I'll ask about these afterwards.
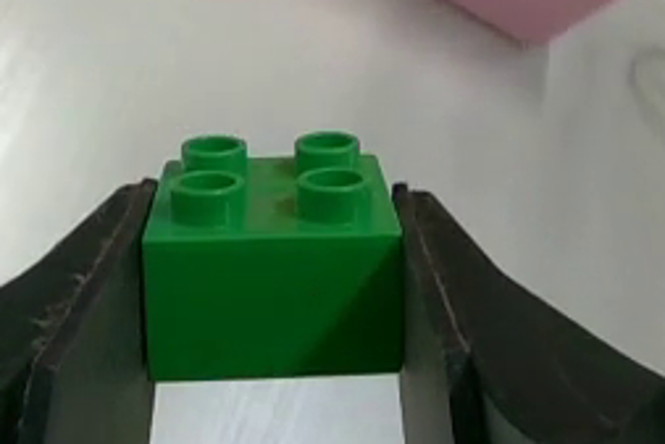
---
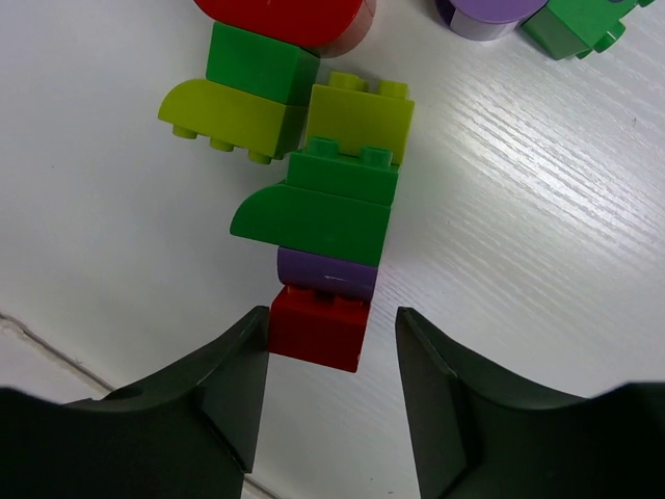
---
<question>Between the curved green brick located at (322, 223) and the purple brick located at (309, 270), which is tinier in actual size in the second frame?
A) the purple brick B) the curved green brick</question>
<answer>A</answer>
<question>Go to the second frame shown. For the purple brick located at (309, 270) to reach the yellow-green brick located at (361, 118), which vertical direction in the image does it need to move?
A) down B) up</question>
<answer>B</answer>
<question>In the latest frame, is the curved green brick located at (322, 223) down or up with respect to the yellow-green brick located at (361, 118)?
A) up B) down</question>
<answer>B</answer>
